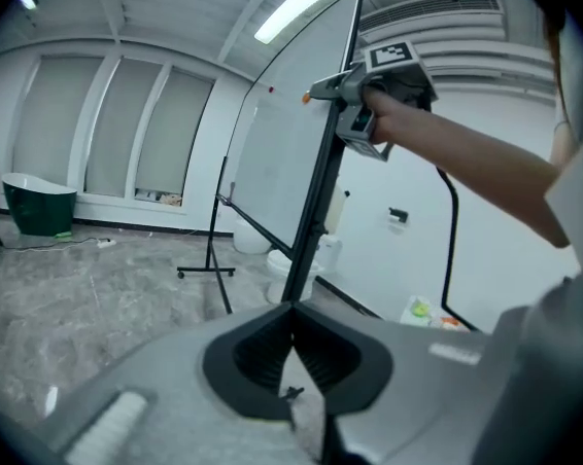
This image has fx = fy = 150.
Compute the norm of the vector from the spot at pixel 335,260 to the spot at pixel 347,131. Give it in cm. 127.8
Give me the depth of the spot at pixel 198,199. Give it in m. 1.998
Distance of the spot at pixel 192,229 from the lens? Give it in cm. 204.1
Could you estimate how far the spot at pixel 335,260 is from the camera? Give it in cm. 134.0
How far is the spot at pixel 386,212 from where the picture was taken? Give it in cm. 127.7
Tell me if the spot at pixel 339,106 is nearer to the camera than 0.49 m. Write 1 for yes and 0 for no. 1
